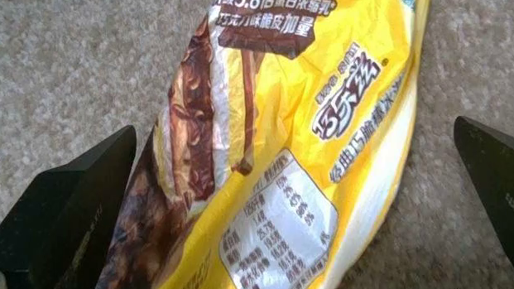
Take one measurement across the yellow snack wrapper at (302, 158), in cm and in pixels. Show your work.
Physical size ≈ 7.2 cm
Opposite edges: (168, 102), (394, 197)
Size in the image = √((394 − 168)² + (197 − 102)²) = 245 px
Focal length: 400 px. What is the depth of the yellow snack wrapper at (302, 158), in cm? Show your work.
Depth = focal length × physical size / size in the image = 400 × 7.2 / 245 = 11.8 cm
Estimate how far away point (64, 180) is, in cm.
9.5
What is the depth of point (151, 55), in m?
0.16
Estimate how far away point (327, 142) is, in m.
0.12
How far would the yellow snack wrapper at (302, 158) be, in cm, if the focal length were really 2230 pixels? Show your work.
Depth = focal length × physical size / size in the image = 2230 × 7.2 / 245 = 65.5 cm
